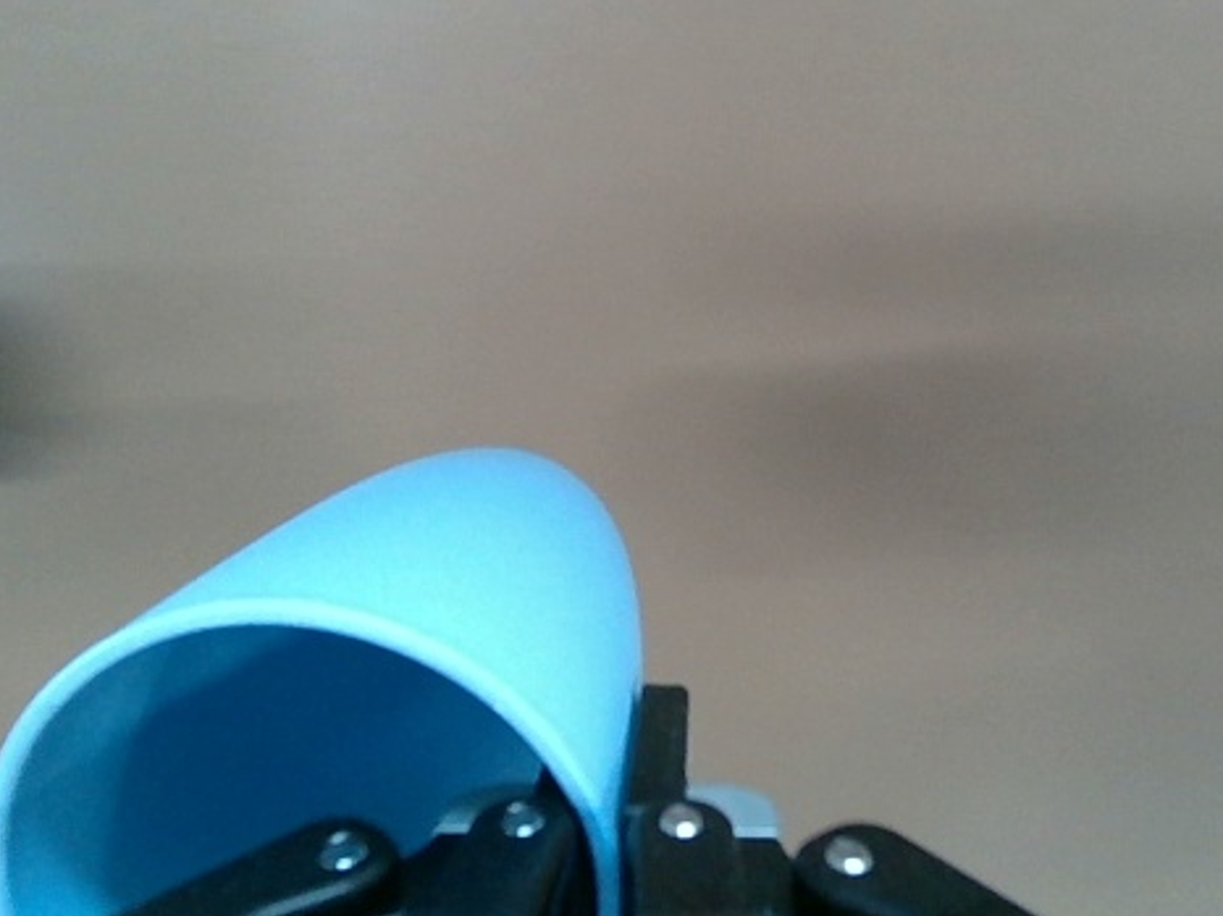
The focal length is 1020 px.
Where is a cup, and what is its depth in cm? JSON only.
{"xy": [421, 644], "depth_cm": 11.5}
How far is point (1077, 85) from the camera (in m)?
0.373
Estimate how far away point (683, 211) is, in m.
0.385
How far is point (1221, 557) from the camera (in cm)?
43.2
